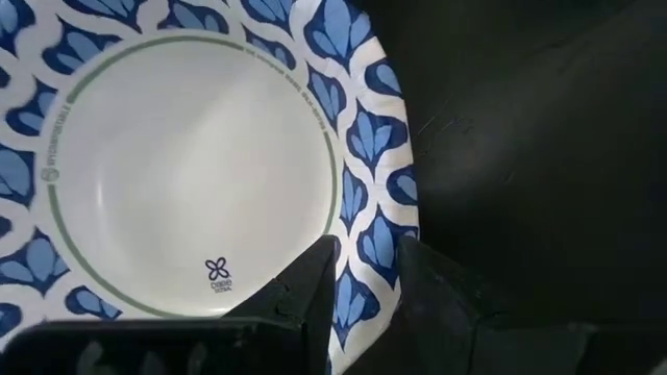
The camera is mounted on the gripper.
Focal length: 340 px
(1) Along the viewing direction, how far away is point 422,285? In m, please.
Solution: 0.081 meters
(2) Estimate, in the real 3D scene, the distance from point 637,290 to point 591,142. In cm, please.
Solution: 6.8 centimeters
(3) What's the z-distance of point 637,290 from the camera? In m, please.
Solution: 0.147 meters
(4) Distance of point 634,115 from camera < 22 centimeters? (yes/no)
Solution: yes
